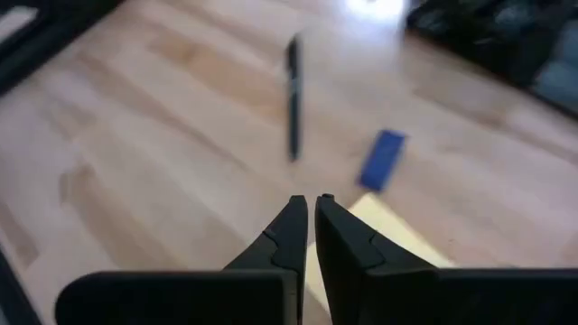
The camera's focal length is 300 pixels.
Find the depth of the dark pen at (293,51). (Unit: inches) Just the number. 11.6
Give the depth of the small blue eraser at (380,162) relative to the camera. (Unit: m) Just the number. 0.216
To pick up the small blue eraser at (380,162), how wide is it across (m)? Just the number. 0.020
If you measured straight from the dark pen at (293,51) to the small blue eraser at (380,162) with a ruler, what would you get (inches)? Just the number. 5.9
